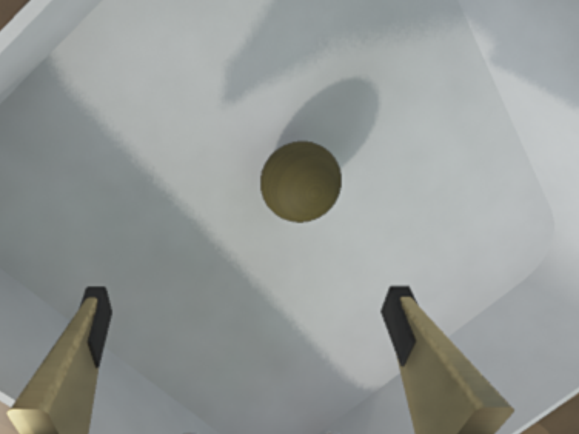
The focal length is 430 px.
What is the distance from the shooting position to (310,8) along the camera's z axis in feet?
0.707

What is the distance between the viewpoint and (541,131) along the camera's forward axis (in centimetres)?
26.0

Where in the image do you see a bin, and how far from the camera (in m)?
(256, 46), 0.212 m

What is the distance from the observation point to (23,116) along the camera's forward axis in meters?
0.185

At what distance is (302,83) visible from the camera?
22.5 centimetres

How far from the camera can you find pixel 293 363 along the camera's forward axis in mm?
282

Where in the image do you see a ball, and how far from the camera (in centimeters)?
(301, 182), 20.0 centimeters

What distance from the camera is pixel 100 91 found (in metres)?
0.193
